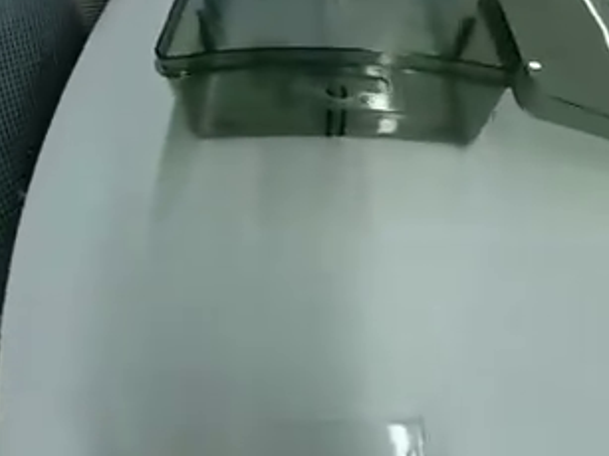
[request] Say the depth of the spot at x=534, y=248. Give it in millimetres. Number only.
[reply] 137
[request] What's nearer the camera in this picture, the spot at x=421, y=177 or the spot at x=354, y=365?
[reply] spot at x=354, y=365
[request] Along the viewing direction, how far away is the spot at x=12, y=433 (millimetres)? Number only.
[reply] 117
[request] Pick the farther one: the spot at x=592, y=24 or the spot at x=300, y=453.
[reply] spot at x=592, y=24
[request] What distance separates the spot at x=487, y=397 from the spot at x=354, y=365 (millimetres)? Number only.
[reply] 45
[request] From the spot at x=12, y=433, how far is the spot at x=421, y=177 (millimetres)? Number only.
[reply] 183
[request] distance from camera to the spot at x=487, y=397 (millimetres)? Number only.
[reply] 117
